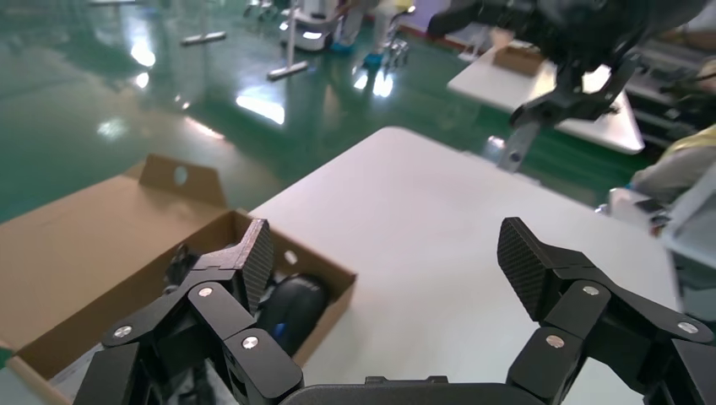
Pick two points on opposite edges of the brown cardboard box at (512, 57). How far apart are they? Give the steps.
Physical size ≈ 17.8 cm
Edges: (497, 52), (540, 66)
Size in pixels = √((540 − 497)² + (66 − 52)²) = 45 px
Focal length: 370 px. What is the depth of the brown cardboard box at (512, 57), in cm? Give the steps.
Distance from the camera = focal length × physical size / size in pixels = 370 × 17.8 / 45 = 146.4 cm
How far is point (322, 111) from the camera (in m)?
2.785
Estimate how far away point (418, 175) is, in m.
0.724
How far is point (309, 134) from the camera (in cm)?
247.5
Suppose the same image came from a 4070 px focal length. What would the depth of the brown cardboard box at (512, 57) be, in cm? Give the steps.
Distance from the camera = focal length × physical size / size in pixels = 4070 × 17.8 / 45 = 1609.9 cm
